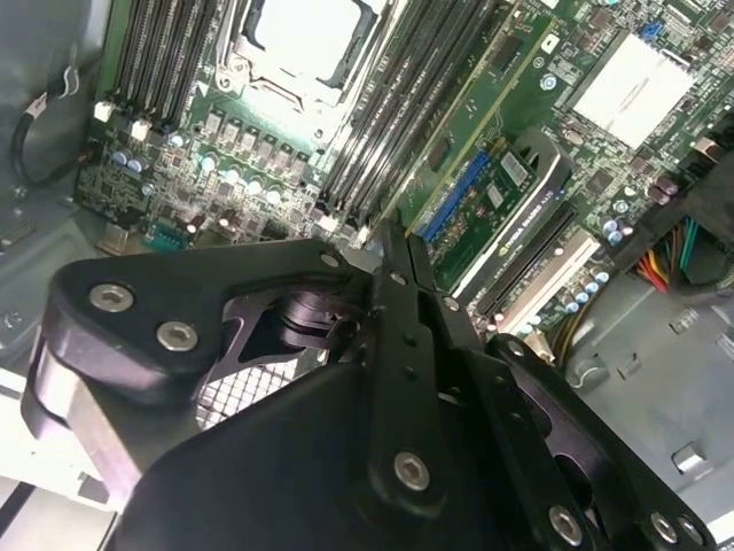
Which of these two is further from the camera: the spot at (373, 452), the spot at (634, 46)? spot at (634, 46)
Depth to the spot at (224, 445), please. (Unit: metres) 0.064
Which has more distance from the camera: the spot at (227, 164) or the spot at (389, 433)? spot at (227, 164)
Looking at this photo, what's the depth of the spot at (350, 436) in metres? 0.075
